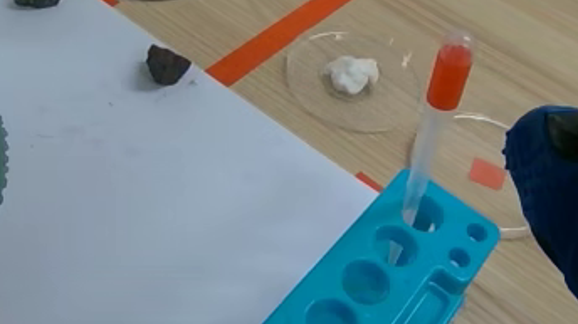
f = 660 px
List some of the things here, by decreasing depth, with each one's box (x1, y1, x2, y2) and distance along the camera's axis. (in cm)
- clear petri dish: [286, 32, 422, 133]; 41.9 cm
- white powder clump: [324, 55, 380, 96]; 40.9 cm
- clear petri dish: [434, 111, 529, 240]; 40.6 cm
- black rock: [146, 45, 192, 86]; 38.2 cm
- test tube with orange cap: [403, 30, 476, 230]; 21.1 cm

